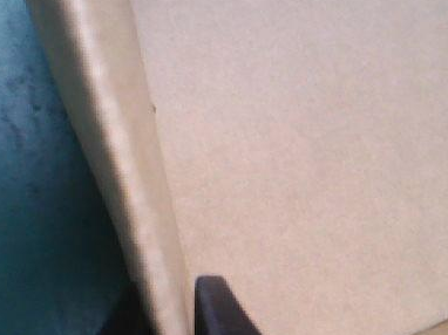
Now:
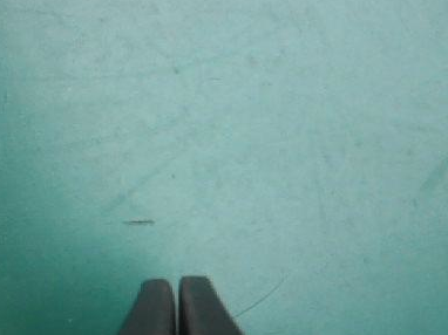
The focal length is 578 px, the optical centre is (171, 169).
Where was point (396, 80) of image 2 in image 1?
out of view
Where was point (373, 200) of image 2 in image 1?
out of view
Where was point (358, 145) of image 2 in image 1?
out of view
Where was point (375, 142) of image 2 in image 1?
out of view
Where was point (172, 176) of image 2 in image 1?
out of view
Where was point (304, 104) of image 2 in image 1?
out of view
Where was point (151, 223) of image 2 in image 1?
out of view
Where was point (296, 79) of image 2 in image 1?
out of view
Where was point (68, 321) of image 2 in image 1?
out of view
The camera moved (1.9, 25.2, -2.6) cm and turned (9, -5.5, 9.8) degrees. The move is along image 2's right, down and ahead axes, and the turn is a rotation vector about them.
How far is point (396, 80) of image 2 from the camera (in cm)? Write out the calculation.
In image 1: out of view, so can't triangulate
Estimated depth ≈ 20.0 cm
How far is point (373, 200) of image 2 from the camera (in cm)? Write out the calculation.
In image 1: out of view, so can't triangulate
Estimated depth ≈ 19.1 cm
